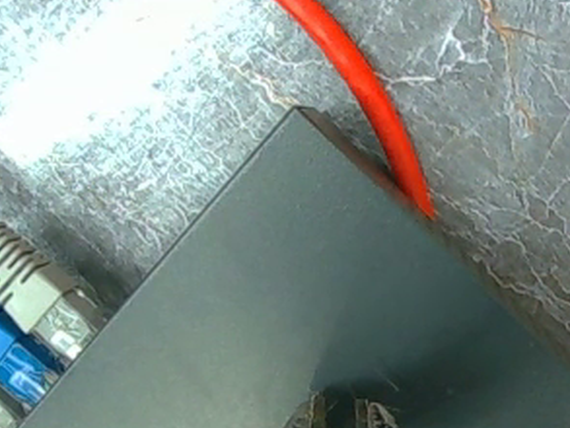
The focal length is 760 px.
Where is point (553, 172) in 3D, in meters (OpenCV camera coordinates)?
(0.059, -0.009, 0.164)

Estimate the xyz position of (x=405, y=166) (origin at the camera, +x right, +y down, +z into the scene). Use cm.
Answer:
(2.6, -1.0, 16.4)

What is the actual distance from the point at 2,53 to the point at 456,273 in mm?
113

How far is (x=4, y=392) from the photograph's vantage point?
0.566 ft

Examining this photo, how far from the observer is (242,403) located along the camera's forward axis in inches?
5.92

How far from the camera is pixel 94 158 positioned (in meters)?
0.182

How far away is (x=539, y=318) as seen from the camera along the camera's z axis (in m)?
0.170

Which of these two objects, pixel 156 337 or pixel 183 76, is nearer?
pixel 156 337

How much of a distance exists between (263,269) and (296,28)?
0.183 feet

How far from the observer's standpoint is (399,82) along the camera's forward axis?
16.7 centimetres

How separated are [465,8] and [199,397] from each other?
0.097 m

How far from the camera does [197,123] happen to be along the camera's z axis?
0.177m

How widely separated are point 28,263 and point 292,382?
0.063m

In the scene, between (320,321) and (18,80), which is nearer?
(320,321)

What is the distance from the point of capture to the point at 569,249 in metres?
0.167

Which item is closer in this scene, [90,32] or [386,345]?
[386,345]

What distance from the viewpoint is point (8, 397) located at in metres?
0.172

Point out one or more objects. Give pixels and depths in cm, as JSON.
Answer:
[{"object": "switch", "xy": [298, 314], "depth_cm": 14.5}]
